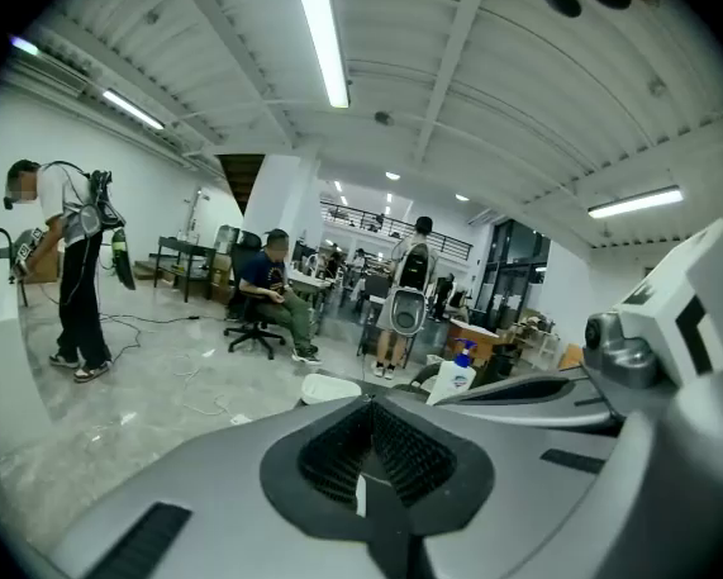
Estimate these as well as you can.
Query: When you look at this photo, can you tell me which of the two, pixel (324, 374) or pixel (485, 172), is positioned farther away from the camera that took it? Tell me briefly.
Result: Pixel (485, 172), it's more distant.
Query: Looking at this photo, is pixel (498, 167) or pixel (356, 145) farther from where the picture was taken? Tell me briefly.
Result: Pixel (356, 145) is the more distant one.
Query: Given 2 metres, is pixel (236, 171) nearer the camera than that? Yes or no?
Result: no
Query: What distance is pixel (346, 371) from the camera at, in m? Tell me briefly.
Result: 1.88 metres or so.
